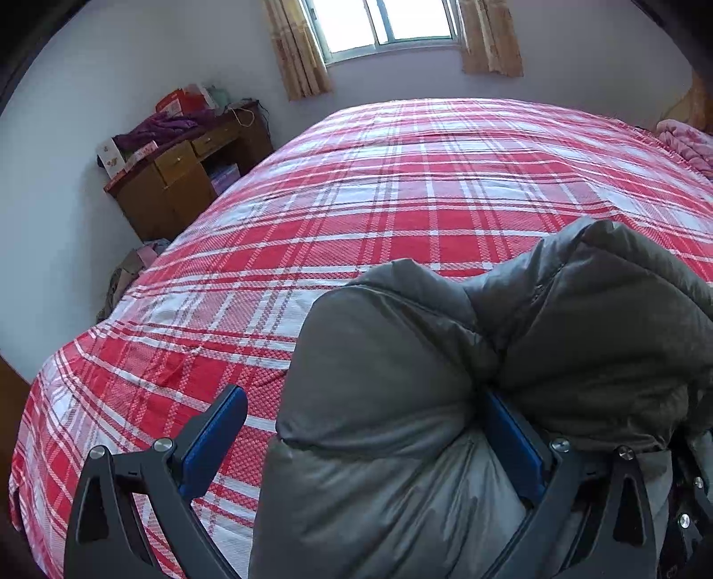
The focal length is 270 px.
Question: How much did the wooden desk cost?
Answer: The photo can't tell me that.

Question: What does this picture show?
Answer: A gripper is holding a puffy grey garment over a bed with a red and white plaid cover, with a cluttered wooden desk and a curtained window behind it.

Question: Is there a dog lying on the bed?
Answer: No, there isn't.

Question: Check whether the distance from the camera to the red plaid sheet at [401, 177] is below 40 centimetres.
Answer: yes

